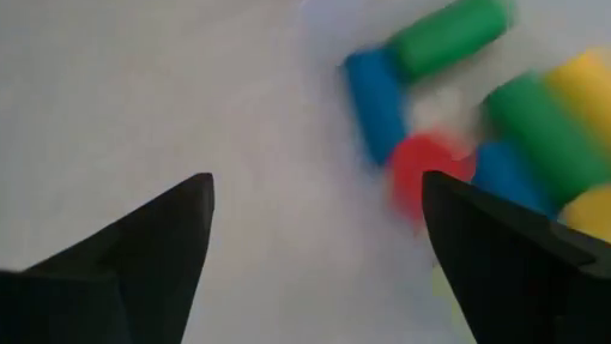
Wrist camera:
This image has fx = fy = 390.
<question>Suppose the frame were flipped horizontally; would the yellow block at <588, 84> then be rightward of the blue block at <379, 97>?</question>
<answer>No.</answer>
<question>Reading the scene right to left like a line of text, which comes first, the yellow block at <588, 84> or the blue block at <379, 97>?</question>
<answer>The yellow block.</answer>
